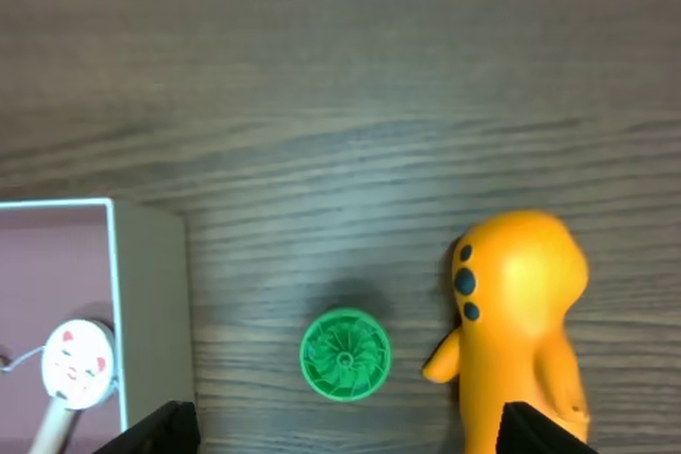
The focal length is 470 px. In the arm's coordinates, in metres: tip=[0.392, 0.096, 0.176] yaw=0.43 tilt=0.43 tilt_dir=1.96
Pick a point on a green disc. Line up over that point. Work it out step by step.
Green disc: at (346, 355)
Where the gripper would land: (336, 322)
Gap right in the picture ≈ 0.006 m
Gap up in the picture ≈ -0.018 m
Picture right, in the arm's axes = (cos(yaw), sin(yaw)) = (cos(0.43), sin(0.43)) = (0.909, 0.417)
Picture up, in the arm's axes = (-sin(yaw), cos(yaw)) = (-0.417, 0.909)
Move = gap right × picture right + gap up × picture up = 0.006 × (0.909, 0.417) + (-0.018) × (-0.417, 0.909) = (0.013, -0.014) m
Goal = tip + move = (0.392, 0.096) + (0.013, -0.014) = (0.405, 0.082) m
Length of the move = √(0.013² + (-0.014)²) = 0.019 m
Already lined up (within 0.02 m)? 0.019 < 0.02, so yes
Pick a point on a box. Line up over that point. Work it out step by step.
Box: at (150, 274)
Where the gripper would land: (336, 322)
Gap right in the picture ≈ -0.090 m
Gap up in the picture ≈ 0.027 m
Picture right, in the arm's axes = (cos(yaw), sin(yaw)) = (cos(0.43), sin(0.43)) = (0.909, 0.417)
Picture up, in the arm's axes = (-sin(yaw), cos(yaw)) = (-0.417, 0.909)
Move = gap right × picture right + gap up × picture up = -0.090 × (0.909, 0.417) + 0.027 × (-0.417, 0.909) = (-0.093, -0.013) m
Goal = tip + move = (0.392, 0.096) + (-0.093, -0.013) = (0.299, 0.083) m
Length of the move = √((-0.093)² + (-0.013)²) = 0.094 m
Already lined up (within 0.02 m)? 0.094 ≥ 0.02, so no
